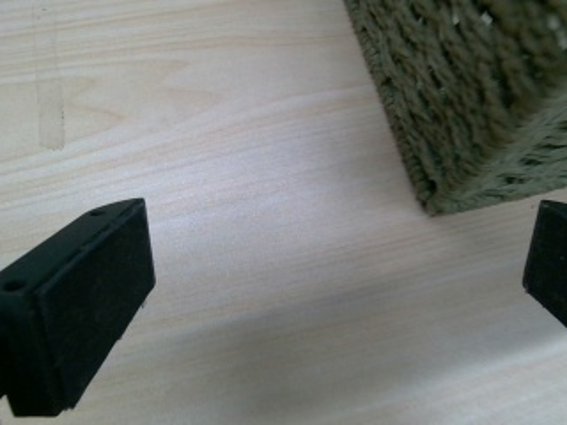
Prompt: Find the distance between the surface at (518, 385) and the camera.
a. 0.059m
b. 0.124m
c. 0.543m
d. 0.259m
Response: b

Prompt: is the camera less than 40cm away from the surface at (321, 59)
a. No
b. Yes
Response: b

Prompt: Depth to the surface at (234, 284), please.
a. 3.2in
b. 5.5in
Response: b

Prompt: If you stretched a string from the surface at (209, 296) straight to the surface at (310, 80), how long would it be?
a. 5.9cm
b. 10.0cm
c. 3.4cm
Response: b

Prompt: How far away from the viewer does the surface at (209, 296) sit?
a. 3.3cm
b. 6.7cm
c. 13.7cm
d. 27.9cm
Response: c

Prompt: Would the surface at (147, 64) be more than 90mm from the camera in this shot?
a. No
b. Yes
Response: b

